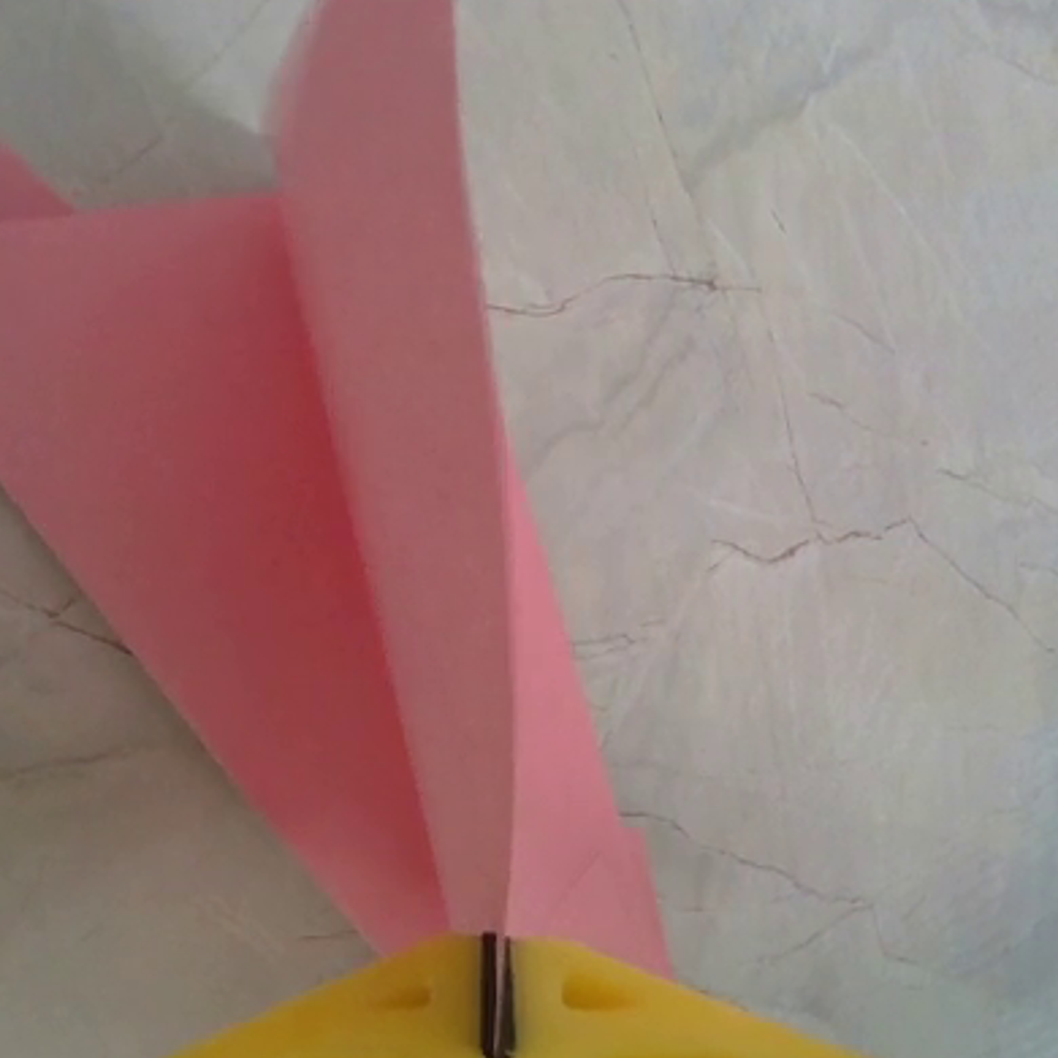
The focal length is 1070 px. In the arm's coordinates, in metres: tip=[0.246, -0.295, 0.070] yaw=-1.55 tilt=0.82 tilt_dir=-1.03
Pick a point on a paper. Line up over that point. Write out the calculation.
Paper: at (229, 397)
Spot straight below the gripper: (206, 853)
Offset right in the image ≈ 0.003 m
Offset up in the image ≈ 0.056 m
Image right, in the arm's axes = (cos(yaw), sin(yaw)) = (cos(-1.55), sin(-1.55)) = (0.021, -1.000)
Image up, in the arm's axes = (-sin(yaw), cos(yaw)) = (1.000, 0.021)
Move = offset right · image right + offset up · image up = 0.003 · (0.021, -1.000) + 0.056 · (1.000, 0.021) = (0.056, -0.002) m
New position = tip + move = (0.246, -0.295) + (0.056, -0.002) = (0.302, -0.297) m
Length of the move = √(0.056² + (-0.002)²) = 0.056 m
Lined up before the move (within 0.02 m)? 0.056 ≥ 0.02, so no
